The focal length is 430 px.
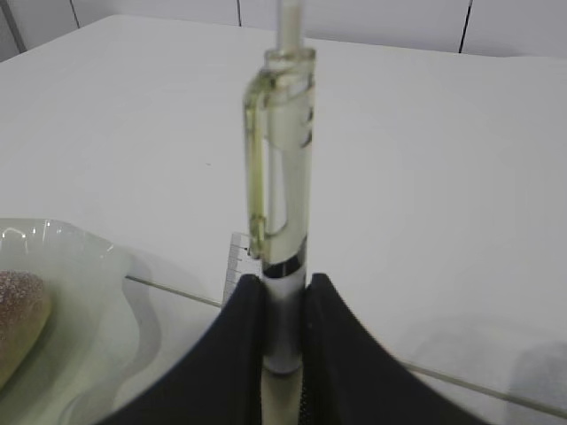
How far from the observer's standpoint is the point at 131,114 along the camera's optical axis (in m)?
0.563

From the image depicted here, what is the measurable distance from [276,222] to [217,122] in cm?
45.3

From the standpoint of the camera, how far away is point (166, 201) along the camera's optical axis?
0.420m

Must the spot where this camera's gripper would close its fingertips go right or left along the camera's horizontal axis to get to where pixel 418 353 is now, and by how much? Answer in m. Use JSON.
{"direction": "right", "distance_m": 0.088}

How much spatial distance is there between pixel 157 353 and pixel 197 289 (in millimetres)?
57

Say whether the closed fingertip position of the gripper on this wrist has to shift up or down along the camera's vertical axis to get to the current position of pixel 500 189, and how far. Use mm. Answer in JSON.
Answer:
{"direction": "up", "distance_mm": 31}

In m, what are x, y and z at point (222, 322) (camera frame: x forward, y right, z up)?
(0.091, -0.013, -0.027)

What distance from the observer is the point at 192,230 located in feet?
1.266

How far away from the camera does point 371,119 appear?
529 millimetres

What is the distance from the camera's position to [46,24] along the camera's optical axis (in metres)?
1.020

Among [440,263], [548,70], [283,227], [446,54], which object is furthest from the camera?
[446,54]

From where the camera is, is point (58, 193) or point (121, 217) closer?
point (121, 217)

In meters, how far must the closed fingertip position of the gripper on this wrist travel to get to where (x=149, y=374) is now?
0.203

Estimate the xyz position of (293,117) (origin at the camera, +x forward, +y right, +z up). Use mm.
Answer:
(95, 2, 17)

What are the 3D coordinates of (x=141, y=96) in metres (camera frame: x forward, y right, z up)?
(0.607, -0.200, 0.138)

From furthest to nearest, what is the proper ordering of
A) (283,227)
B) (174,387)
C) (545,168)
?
(545,168) > (283,227) > (174,387)

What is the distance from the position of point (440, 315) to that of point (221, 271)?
0.166 metres

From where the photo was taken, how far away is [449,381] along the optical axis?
26.9 centimetres

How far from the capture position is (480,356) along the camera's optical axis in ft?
0.922

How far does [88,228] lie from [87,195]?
0.052 meters

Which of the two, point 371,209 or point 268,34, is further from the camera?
point 268,34

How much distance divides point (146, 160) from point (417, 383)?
44.7 centimetres

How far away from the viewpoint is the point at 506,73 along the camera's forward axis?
2.014 ft

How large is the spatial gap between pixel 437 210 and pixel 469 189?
0.049m

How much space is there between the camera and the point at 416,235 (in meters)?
0.369

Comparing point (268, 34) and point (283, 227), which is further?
point (268, 34)

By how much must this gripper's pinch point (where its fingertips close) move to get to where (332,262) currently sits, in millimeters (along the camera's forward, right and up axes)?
(228, 39, -28)
